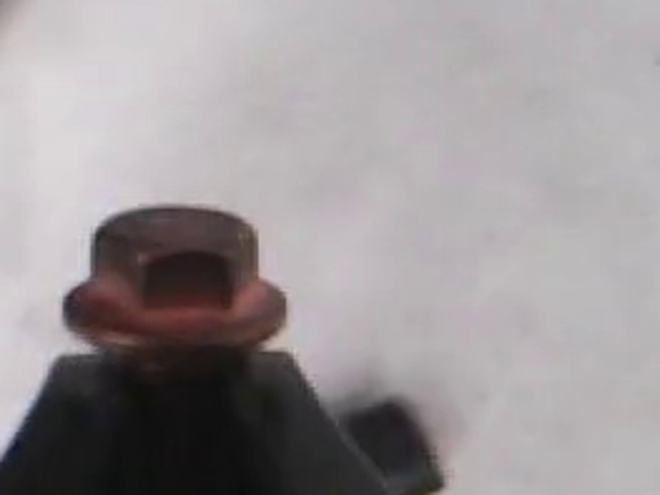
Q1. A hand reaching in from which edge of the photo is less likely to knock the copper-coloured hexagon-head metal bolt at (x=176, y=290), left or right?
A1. Right.

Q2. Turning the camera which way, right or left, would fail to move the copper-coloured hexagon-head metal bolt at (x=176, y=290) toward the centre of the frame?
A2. Right.

